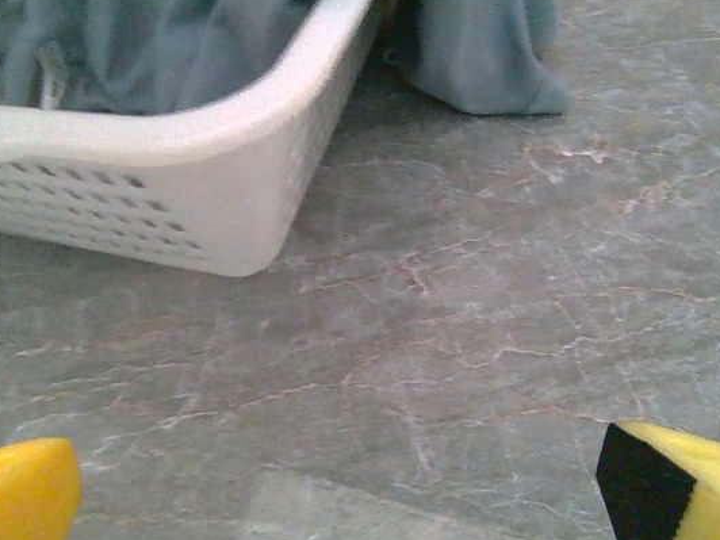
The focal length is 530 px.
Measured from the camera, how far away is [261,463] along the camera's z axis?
6.83 inches

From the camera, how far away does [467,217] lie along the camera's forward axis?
23.3 cm

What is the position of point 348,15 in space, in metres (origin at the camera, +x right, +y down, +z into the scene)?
(-0.003, -0.069, 0.142)

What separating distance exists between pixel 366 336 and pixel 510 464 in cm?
6.5

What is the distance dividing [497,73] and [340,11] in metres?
0.135

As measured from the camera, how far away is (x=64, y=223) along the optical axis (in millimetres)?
194

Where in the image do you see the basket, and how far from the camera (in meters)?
[175,186], 0.143 meters

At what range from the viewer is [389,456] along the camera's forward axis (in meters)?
0.173

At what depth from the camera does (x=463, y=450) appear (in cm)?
17.3

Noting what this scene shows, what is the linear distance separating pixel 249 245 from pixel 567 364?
120mm

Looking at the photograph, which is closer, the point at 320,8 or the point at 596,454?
the point at 320,8

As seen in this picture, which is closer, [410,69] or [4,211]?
[4,211]

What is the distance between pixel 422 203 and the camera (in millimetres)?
239

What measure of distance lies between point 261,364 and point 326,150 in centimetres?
12.0

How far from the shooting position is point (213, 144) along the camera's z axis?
4.57 inches

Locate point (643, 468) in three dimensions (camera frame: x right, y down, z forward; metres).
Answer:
(0.044, 0.031, 0.085)

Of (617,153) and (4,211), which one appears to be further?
(617,153)

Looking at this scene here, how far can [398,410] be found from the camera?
18.2 cm

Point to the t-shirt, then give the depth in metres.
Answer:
(242,10), 0.171 metres
